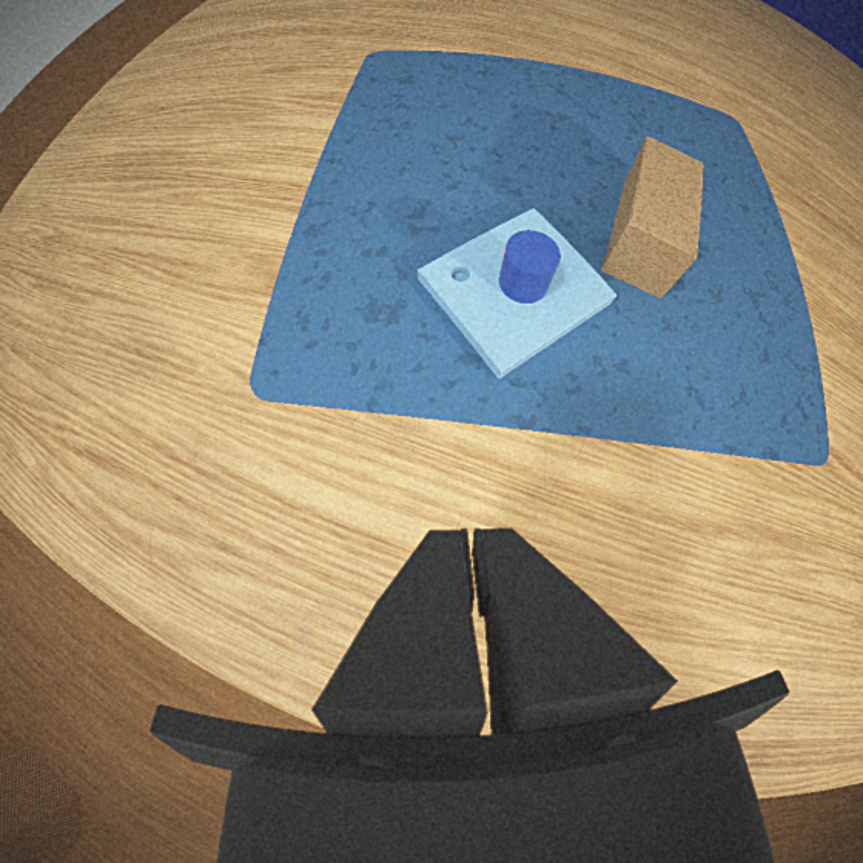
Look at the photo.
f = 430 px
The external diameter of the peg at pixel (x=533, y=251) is 2.3 cm.
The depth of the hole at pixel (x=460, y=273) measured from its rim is 0.6 cm.
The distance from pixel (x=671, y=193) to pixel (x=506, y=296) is 9.8 cm.
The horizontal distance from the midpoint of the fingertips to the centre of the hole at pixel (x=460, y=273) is 11.2 cm.
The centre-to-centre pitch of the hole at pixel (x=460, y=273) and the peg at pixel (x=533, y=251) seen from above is 2.8 cm.
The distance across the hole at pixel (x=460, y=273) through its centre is 0.9 cm.
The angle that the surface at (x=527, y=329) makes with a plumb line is 90°.
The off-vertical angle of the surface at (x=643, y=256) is 0°.
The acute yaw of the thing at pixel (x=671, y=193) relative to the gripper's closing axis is 66°.
